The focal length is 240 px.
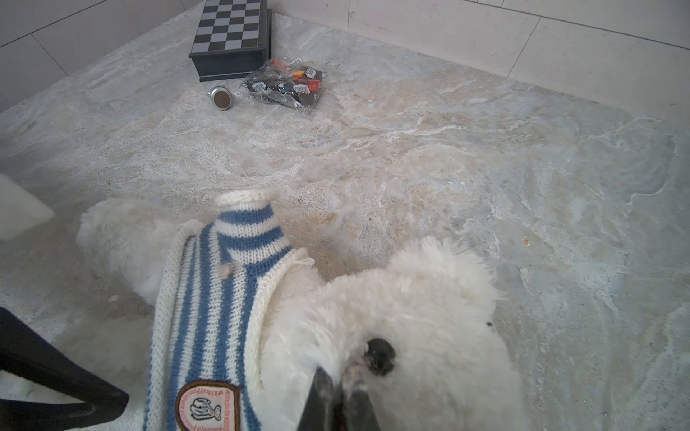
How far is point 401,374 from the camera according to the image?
0.314 feet

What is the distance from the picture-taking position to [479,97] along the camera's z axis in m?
0.392

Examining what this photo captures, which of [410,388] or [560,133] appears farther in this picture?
[560,133]

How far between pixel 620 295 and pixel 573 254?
0.160 feet

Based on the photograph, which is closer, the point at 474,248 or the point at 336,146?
the point at 474,248

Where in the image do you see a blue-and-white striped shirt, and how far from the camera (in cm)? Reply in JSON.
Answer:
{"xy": [208, 298], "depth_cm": 13.7}

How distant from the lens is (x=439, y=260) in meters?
0.133

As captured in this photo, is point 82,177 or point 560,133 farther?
point 560,133

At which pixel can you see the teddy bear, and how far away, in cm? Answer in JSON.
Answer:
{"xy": [429, 305], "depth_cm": 11.6}

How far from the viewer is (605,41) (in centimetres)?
35.7

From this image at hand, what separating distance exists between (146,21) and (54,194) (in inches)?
18.94

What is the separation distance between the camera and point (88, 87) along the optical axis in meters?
0.425

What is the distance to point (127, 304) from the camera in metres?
0.246

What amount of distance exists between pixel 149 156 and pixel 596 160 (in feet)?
2.003

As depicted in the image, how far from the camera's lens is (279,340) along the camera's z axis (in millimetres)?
119

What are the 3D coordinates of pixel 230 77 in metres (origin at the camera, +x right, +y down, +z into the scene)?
(-0.178, -0.252, 0.425)

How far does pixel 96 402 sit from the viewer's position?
130 mm

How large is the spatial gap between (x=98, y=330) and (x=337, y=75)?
45.8 centimetres

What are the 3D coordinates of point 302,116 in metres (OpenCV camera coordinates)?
(-0.047, -0.166, 0.376)
